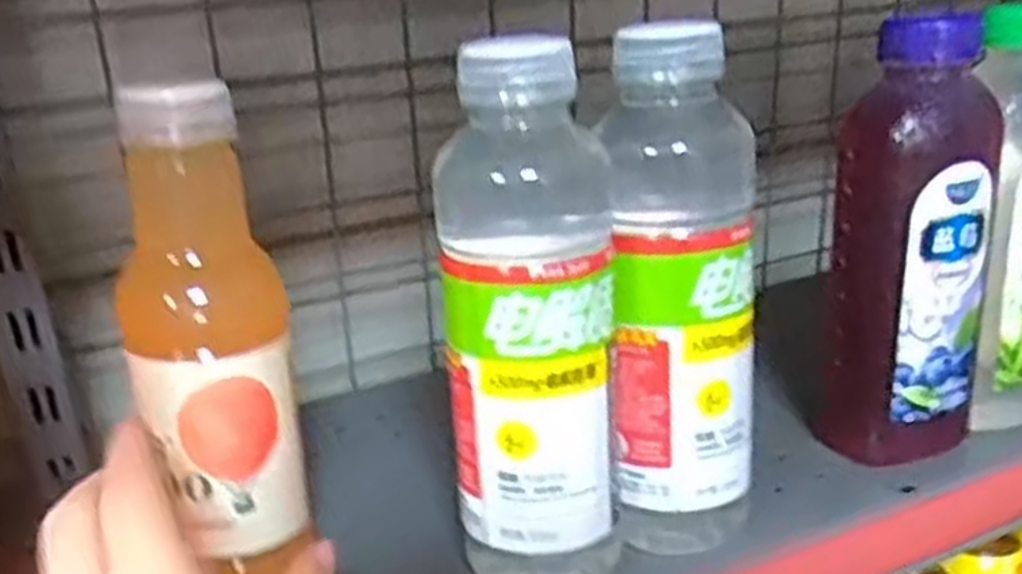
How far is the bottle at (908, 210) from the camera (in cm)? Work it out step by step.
Edge pixels: (936, 10), (881, 466)
Actual span ≈ 21.2 cm
Span in pixels = sqrt((936 - 881)^2 + (466 - 10)^2) = 459 px
Focal length ≈ 1070 px
Distance = focal length * actual span / span in pixels = 1070 * 21.2 / 459 = 49.4 cm
